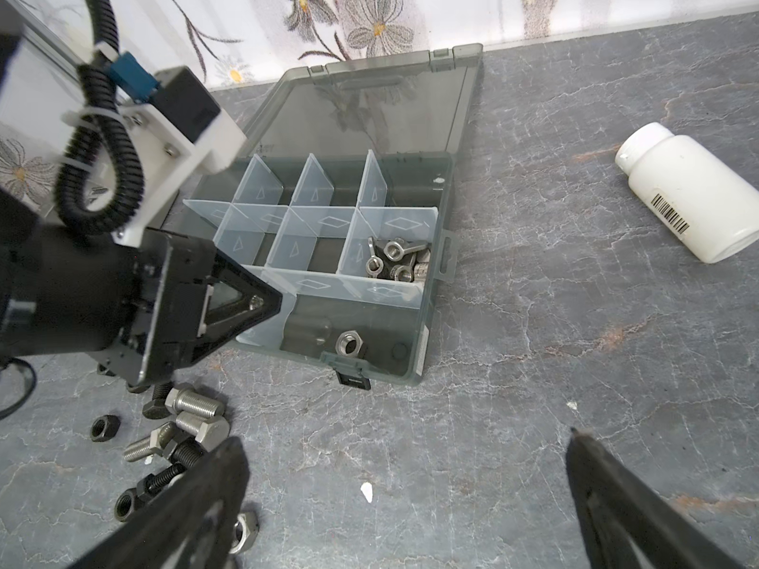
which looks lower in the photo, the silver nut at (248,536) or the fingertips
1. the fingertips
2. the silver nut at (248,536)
2. the silver nut at (248,536)
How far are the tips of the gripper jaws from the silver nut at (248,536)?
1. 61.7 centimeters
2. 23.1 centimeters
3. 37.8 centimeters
2. 23.1 centimeters
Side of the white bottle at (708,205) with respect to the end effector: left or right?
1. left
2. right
2. right
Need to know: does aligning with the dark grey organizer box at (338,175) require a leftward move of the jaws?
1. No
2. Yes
2. Yes
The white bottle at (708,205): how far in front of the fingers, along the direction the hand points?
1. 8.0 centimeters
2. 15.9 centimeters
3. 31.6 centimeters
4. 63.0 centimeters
2. 15.9 centimeters
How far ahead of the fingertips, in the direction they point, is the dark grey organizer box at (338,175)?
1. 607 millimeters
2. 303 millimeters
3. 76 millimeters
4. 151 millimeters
2. 303 millimeters
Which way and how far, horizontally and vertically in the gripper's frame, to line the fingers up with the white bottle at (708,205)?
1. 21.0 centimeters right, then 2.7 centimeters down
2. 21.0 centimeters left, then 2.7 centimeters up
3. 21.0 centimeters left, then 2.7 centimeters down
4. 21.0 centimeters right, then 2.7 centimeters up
4. 21.0 centimeters right, then 2.7 centimeters up
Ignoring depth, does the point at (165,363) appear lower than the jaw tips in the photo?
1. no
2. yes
1. no
